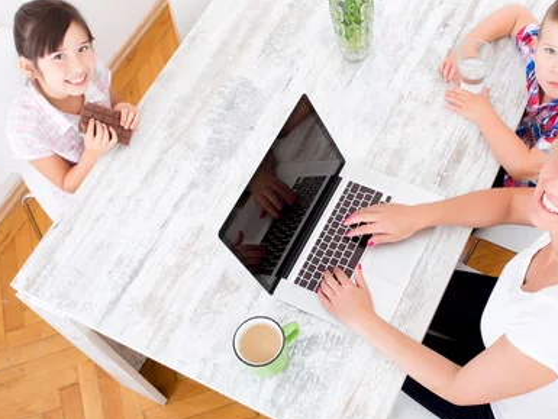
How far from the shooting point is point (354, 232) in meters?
1.51

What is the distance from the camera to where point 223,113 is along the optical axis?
176 cm

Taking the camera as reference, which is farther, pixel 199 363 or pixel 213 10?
pixel 213 10

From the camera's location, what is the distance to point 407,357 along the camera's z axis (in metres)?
1.38

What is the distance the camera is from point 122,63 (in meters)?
3.07

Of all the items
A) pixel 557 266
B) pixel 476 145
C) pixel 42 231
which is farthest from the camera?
pixel 42 231

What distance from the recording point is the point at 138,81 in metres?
3.01

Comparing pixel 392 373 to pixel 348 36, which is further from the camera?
pixel 348 36

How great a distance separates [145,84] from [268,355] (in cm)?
186

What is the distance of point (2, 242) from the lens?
272cm

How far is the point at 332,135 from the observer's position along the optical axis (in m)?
1.69

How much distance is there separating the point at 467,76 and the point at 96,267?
0.99m

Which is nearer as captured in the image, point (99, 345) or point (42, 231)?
point (99, 345)

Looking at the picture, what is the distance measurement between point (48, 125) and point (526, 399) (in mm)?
1384

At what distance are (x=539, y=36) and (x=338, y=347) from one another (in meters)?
0.88

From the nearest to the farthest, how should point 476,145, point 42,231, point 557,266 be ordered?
point 557,266, point 476,145, point 42,231

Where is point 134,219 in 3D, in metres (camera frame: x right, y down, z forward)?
(-0.34, 0.02, 1.66)

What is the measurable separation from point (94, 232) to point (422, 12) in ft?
3.37

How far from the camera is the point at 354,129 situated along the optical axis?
1.69m

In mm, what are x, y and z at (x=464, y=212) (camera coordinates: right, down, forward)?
(413, 7, 1520)

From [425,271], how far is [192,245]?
53cm

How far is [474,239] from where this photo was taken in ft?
6.65

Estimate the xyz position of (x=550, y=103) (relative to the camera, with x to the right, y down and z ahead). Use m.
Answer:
(0.70, -0.27, 1.74)
